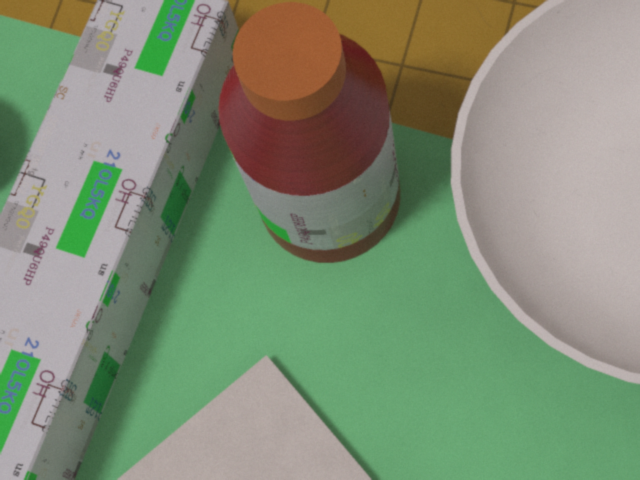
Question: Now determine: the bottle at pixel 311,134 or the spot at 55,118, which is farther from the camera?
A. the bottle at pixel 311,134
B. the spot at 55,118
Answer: B.

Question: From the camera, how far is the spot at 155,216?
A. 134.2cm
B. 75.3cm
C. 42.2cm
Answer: C.

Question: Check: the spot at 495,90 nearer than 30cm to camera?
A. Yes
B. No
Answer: B.

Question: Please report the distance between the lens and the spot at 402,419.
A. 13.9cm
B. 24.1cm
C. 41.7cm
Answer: C.

